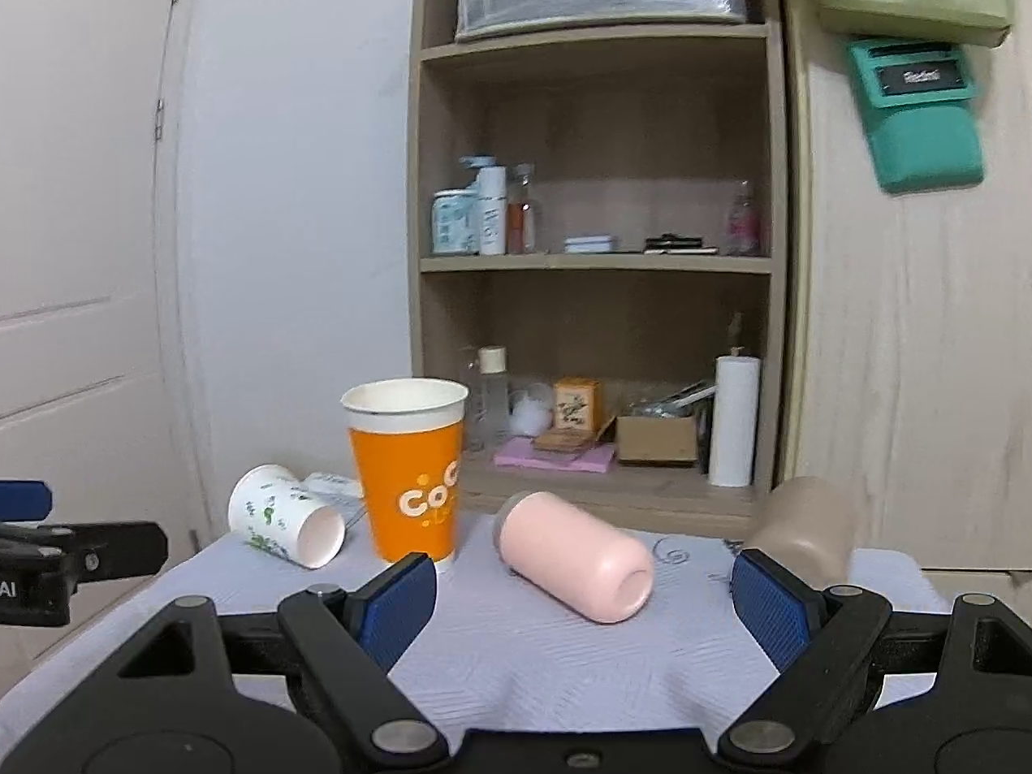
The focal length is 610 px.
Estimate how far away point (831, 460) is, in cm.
65.8
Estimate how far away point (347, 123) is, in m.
1.097
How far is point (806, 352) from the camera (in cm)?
63.5
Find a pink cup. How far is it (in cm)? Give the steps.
Location: (578, 566)
Edge pixels: (552, 598), (593, 516)
Apparent size = sqrt((593 - 552)**2 + (598 - 516)**2) = 92 px
True size ~ 6.1 cm
Depth = focal length * true size / apparent size = 610 * 6.1 / 92 = 40.4 cm
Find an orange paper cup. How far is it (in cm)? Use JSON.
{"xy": [408, 469], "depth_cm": 39.2}
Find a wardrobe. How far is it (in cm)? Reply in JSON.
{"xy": [996, 310], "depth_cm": 56.3}
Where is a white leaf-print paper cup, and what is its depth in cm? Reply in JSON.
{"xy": [286, 527], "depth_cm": 40.6}
